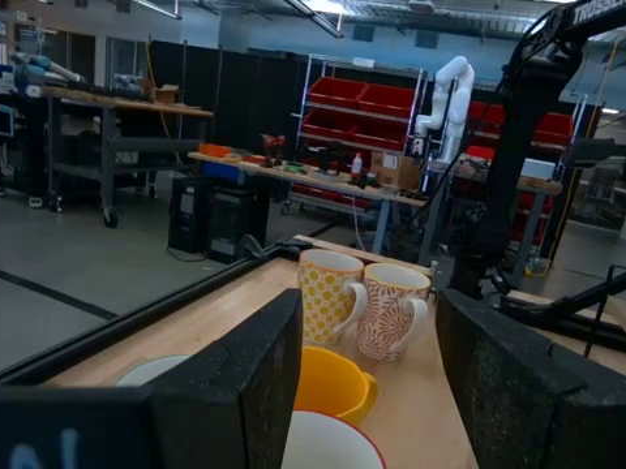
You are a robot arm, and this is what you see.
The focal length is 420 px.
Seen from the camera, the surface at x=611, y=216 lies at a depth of 4418 mm.
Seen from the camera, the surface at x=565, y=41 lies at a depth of 562 mm.
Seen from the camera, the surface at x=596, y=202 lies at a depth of 4450 mm.
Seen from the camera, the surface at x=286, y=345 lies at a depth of 83 mm.
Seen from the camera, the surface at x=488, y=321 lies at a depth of 83 mm.
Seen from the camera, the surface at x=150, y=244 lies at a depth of 3742 mm.
